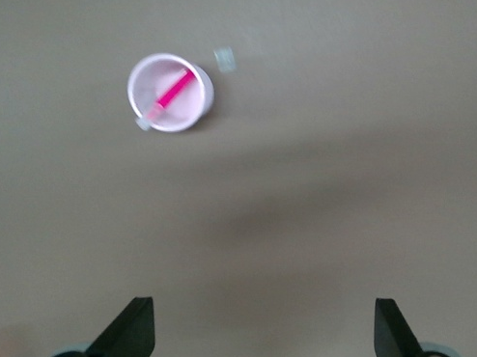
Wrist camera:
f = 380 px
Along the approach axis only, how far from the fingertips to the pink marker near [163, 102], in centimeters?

31.1

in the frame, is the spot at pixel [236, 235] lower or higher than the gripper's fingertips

higher

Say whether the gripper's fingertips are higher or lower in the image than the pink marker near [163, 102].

lower

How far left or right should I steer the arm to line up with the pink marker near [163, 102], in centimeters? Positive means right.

-14.7

